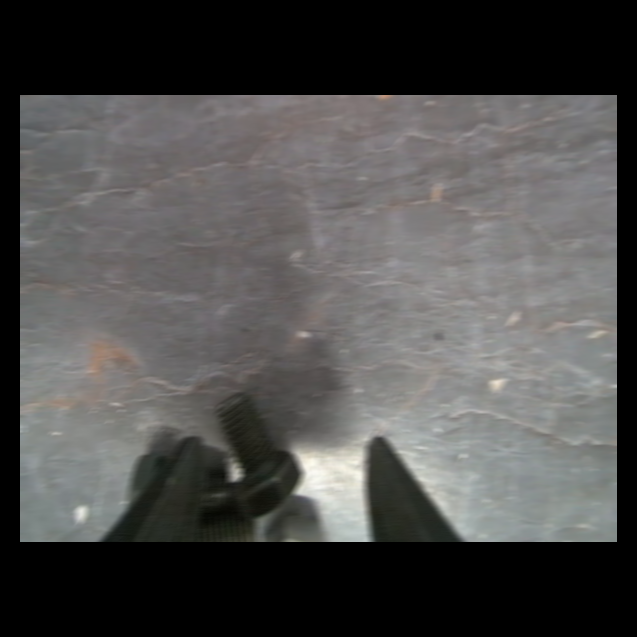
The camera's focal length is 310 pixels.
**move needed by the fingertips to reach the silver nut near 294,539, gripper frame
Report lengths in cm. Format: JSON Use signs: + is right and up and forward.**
{"right_cm": 0.6, "up_cm": -3.8, "forward_cm": -0.2}

